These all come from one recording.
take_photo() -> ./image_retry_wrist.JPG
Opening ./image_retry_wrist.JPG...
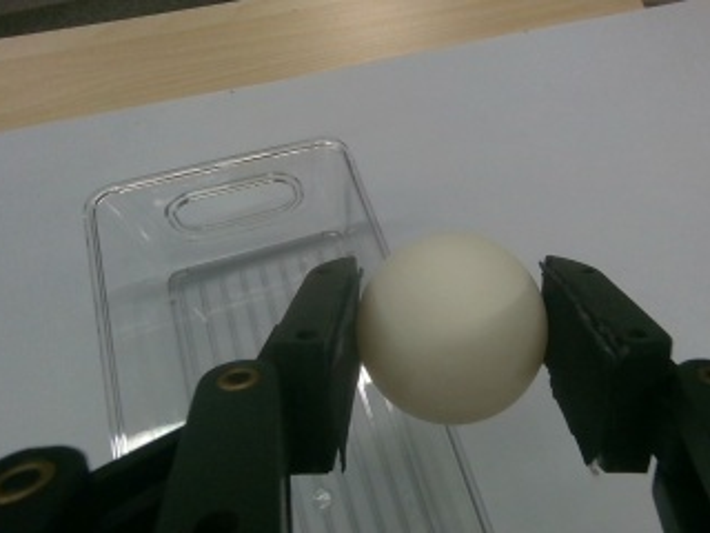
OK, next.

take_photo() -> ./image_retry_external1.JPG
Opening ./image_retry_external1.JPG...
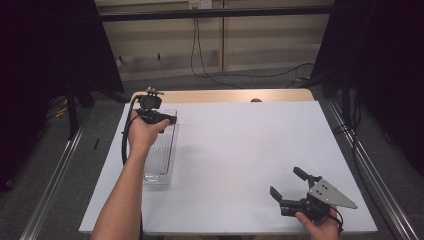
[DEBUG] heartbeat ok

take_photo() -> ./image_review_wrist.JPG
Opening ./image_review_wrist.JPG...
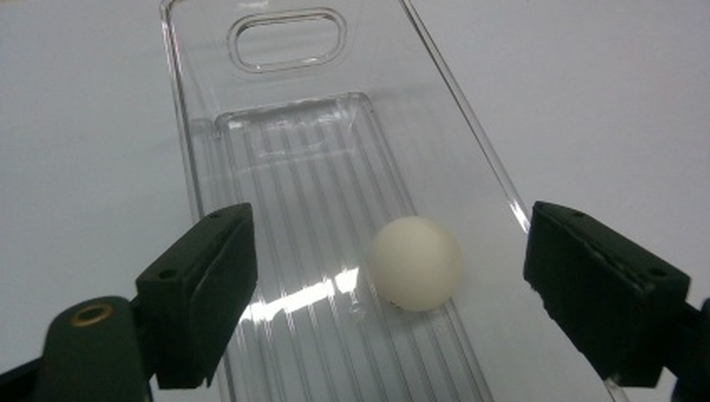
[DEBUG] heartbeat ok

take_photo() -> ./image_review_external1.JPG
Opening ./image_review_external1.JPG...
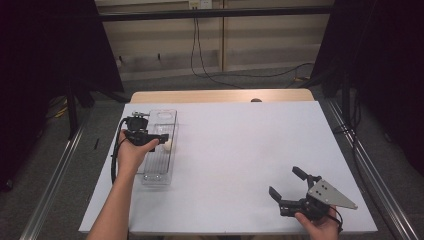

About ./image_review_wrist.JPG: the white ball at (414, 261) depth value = 14cm
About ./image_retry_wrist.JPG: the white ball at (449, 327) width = 4cm
